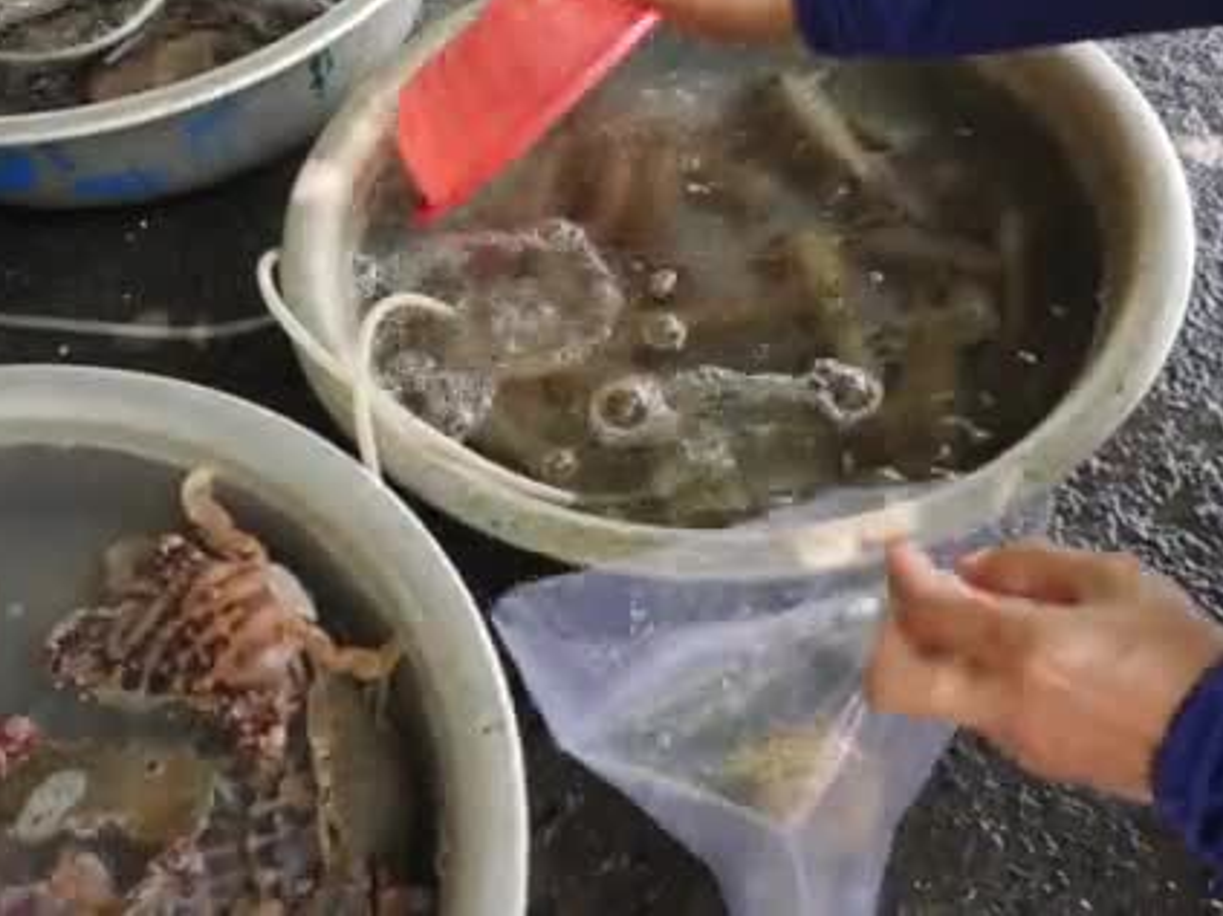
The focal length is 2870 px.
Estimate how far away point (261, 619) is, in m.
1.46
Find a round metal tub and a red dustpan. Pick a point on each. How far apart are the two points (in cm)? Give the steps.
Round metal tub: pixel (941, 510), depth ≈ 146.2 cm
Red dustpan: pixel (510, 79), depth ≈ 158.5 cm
Offset across the image ≈ 32.4 cm
Depth offset = 158.5 - 146.2 = 12.3 cm
Straight-line distance = √(offset across the image² + depth offset²) = √(32.4² + 12.3²) = 34.7 cm
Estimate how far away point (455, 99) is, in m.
1.61
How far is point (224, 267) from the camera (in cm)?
177.6
